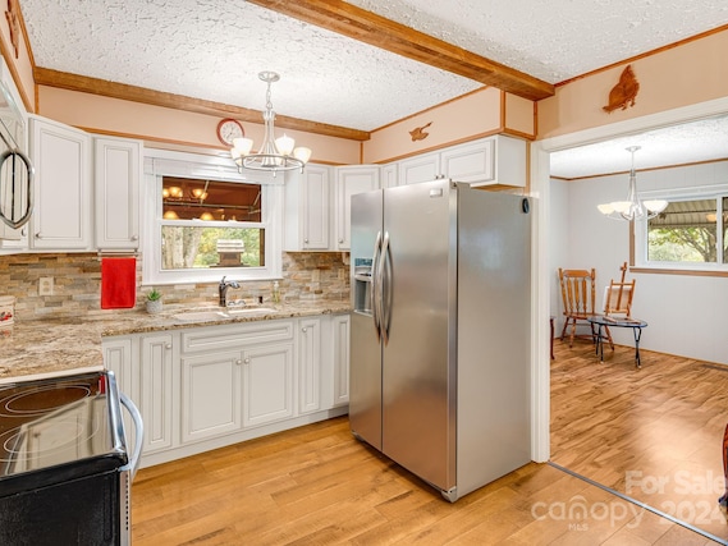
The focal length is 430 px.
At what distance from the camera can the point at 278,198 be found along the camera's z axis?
12.1 feet

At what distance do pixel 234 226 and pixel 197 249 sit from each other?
0.35 meters

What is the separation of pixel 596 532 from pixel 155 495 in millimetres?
2259

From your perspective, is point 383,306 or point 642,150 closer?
point 383,306

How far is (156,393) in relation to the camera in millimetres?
2572

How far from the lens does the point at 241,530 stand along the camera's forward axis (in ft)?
6.78

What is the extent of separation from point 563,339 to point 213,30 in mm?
5864

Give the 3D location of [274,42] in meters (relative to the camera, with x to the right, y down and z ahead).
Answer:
(-0.45, -1.15, 2.16)

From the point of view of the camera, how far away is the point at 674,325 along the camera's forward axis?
5.42m

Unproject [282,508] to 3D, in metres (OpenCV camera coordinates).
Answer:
(-0.43, 1.23, 2.25)

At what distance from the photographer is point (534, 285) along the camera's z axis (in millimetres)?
2783

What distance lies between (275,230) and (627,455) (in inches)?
119

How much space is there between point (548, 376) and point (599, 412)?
120 centimetres

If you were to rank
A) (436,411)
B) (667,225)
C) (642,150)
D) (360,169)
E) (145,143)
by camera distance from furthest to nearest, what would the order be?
1. (667,225)
2. (642,150)
3. (360,169)
4. (145,143)
5. (436,411)

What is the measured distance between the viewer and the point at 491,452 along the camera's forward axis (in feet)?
8.29

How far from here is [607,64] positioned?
95.9 inches

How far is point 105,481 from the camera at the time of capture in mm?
943

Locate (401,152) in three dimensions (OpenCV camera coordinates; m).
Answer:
(0.29, -0.96, 3.49)

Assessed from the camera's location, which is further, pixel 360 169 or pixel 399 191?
pixel 360 169

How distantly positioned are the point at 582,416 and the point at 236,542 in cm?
285

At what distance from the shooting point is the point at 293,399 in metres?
3.14

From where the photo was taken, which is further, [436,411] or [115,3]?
[436,411]

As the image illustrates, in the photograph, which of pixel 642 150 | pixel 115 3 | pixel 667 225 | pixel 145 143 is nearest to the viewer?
pixel 115 3
